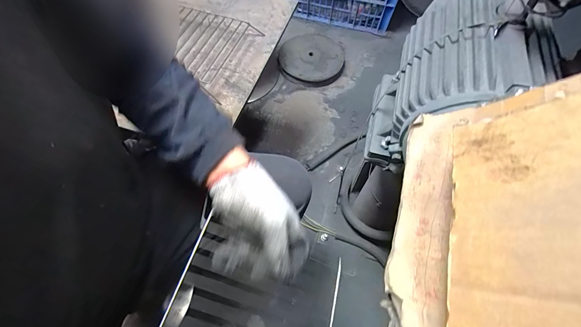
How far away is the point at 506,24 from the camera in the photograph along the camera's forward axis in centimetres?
35.8

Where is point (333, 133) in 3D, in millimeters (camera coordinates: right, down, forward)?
(170, -118, 1147)

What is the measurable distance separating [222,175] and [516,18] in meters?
0.404

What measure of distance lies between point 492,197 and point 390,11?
143.4 centimetres

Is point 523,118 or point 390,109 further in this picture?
point 390,109

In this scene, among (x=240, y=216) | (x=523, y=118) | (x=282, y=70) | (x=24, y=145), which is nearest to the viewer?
(x=523, y=118)

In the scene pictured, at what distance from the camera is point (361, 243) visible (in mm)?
907

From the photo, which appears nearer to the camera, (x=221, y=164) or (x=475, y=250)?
(x=475, y=250)

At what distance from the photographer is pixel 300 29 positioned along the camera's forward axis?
1413 mm

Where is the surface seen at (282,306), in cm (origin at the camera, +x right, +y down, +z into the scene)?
(-2.7, 47.0, 95.1)

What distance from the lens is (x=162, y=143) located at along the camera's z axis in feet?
1.228

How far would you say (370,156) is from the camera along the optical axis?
20.08 inches

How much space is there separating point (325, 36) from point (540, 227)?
55.36 inches

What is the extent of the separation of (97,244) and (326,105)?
3.329 feet

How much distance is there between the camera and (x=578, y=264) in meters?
0.120

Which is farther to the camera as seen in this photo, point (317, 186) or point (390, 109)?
point (317, 186)

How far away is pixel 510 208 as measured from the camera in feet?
0.489

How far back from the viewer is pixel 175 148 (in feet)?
1.201

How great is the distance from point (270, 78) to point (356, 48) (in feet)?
1.487

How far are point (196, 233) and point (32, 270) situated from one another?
237 millimetres

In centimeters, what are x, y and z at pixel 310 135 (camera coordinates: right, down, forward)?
(8.0, -11.1, 113.9)

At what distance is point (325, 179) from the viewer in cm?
102.1

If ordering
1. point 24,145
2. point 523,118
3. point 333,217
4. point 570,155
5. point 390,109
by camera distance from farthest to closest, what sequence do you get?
point 333,217, point 390,109, point 24,145, point 523,118, point 570,155
